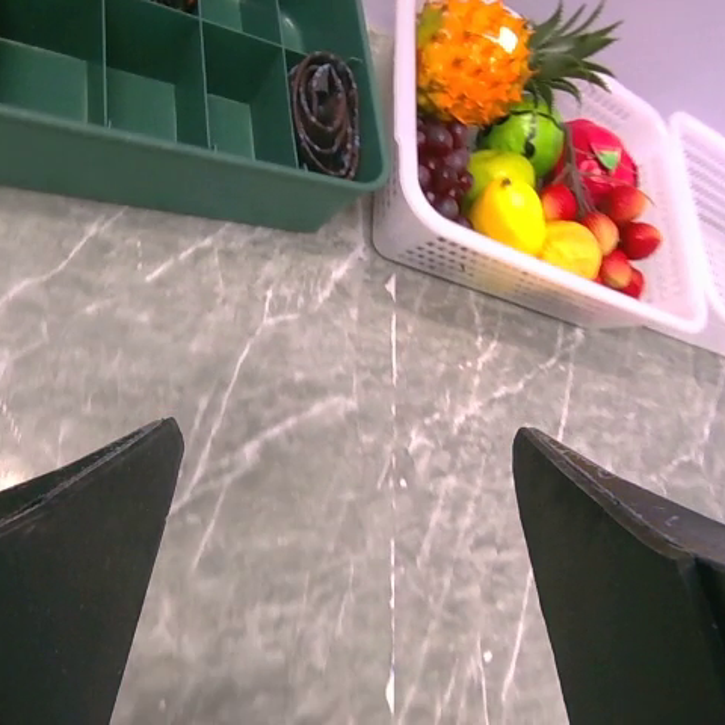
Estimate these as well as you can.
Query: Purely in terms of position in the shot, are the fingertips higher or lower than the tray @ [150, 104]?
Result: The fingertips are lower in the shot.
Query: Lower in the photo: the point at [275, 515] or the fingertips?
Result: The point at [275, 515] is lower in the photo.
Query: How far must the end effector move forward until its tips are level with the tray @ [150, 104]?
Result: That'd be 32.7 centimetres.
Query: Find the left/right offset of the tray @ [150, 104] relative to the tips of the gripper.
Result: About 15.4 centimetres left, I think.
